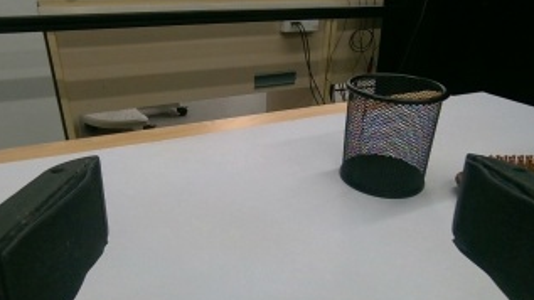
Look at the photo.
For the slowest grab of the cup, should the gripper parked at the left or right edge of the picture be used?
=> left
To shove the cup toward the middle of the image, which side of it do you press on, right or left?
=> right
